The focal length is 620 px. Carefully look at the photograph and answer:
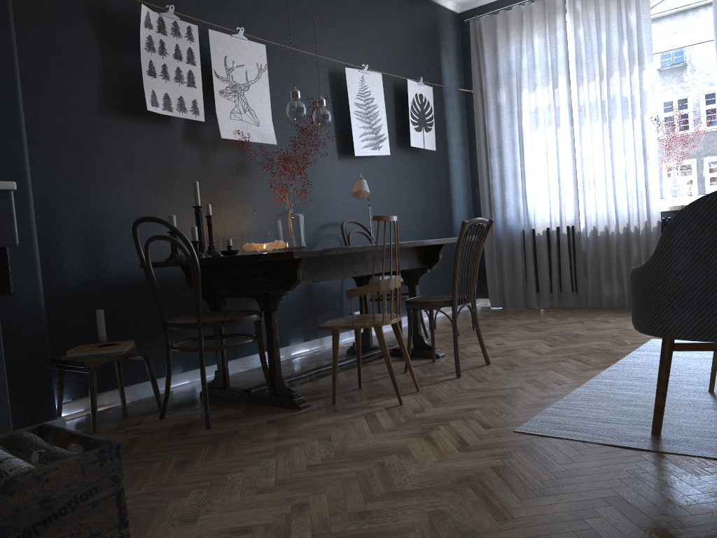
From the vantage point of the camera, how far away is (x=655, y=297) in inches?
78.2

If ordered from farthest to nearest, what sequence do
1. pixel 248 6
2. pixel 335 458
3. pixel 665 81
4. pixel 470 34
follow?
pixel 470 34, pixel 665 81, pixel 248 6, pixel 335 458

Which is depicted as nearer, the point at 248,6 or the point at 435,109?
the point at 248,6

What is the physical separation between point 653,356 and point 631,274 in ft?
4.64

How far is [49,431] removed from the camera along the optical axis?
5.24ft

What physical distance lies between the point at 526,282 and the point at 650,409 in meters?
3.54

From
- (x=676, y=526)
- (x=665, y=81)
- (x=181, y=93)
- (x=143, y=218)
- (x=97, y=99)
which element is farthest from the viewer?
(x=665, y=81)

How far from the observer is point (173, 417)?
9.47ft

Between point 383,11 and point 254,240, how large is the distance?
2482 mm

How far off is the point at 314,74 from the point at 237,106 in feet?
3.01

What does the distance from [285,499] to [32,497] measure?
2.46 feet

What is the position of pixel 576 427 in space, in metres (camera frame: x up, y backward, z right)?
(-0.54, -2.25, 0.79)

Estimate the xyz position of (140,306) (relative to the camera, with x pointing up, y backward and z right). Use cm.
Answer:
(-15, -337, -118)

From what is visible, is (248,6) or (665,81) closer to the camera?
(248,6)

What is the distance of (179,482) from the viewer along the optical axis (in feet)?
6.69

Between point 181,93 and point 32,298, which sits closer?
point 32,298

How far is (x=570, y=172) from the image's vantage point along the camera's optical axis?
5.51m

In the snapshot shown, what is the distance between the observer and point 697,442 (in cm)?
201

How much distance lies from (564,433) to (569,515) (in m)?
0.65

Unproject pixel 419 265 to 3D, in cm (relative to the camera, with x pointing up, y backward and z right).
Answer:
(8, -370, 36)

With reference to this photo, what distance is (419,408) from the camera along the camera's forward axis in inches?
106

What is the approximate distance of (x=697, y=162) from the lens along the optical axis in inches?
205

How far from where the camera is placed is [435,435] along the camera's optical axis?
2309mm
